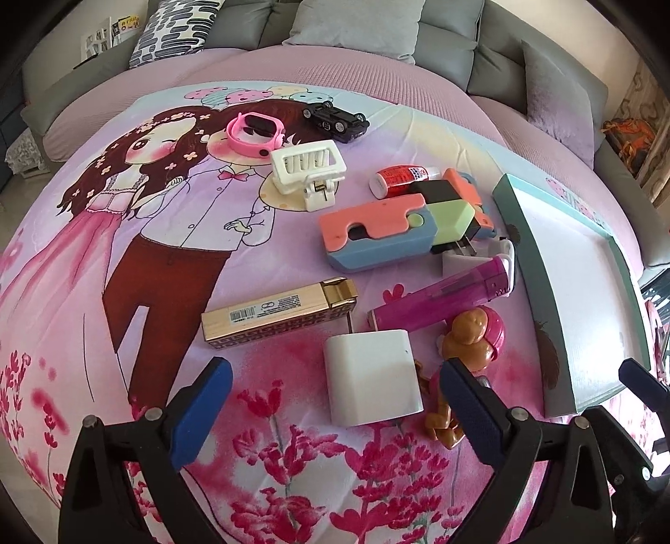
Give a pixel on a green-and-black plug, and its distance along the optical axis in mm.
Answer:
(434, 189), 171 mm

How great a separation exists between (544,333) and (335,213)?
17.5 cm

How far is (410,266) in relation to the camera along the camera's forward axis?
0.16 metres

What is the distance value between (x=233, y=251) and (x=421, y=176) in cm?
16.0

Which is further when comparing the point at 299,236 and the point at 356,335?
the point at 299,236

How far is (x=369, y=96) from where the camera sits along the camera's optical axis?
310 mm

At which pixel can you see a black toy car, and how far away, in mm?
[337, 119], 208 mm

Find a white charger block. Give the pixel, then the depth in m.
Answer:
(372, 376), 0.106 m

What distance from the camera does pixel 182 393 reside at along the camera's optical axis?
0.248 feet

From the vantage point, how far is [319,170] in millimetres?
165

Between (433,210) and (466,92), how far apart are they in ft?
3.08

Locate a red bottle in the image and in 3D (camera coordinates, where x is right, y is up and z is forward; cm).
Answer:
[398, 180], at (5.0, 8.4, 18.4)

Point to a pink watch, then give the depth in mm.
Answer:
(255,133), 214 mm

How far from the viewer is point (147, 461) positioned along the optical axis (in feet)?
0.14

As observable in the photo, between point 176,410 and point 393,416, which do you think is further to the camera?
point 393,416

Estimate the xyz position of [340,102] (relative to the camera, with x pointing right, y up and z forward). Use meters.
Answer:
(0.009, 0.239, 0.269)

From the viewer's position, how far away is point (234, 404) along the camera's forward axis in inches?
4.35

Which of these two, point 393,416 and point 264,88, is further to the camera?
point 264,88

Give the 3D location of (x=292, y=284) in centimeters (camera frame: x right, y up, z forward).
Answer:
(-2.4, 0.2, 14.6)

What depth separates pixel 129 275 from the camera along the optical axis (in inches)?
5.08

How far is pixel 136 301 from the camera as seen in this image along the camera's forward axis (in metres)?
0.12

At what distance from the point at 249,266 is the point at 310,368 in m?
0.07

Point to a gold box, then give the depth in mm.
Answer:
(276, 314), 120 mm
